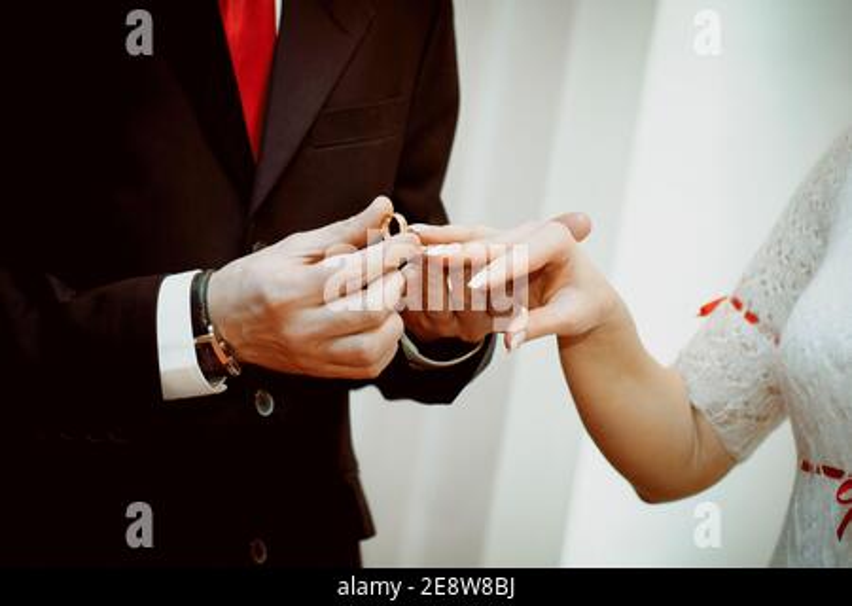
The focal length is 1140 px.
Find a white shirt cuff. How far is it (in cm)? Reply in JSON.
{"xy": [178, 343], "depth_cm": 71.2}
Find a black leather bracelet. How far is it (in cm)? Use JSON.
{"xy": [207, 336], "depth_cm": 71.2}
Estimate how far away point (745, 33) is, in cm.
91.6
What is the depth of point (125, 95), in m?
0.740
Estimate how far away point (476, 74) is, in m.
1.050
